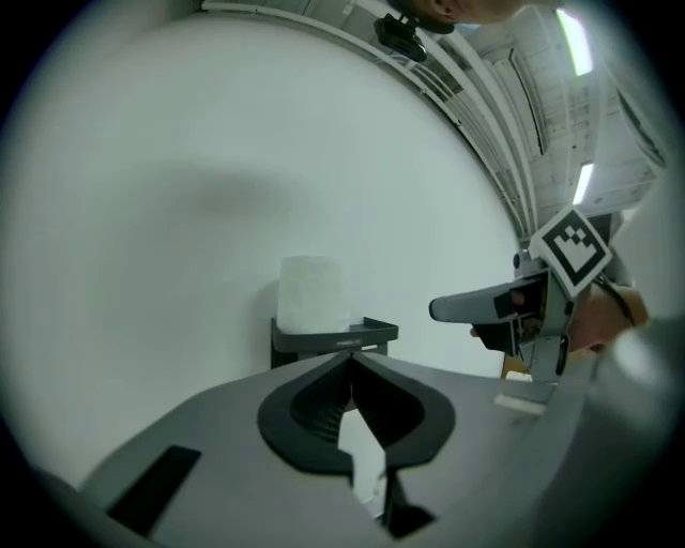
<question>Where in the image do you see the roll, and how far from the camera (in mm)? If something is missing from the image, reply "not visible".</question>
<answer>(313, 294), 189 millimeters</answer>
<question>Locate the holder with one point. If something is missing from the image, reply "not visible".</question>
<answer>(345, 337)</answer>
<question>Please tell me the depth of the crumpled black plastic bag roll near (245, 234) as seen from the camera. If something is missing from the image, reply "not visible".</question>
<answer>not visible</answer>
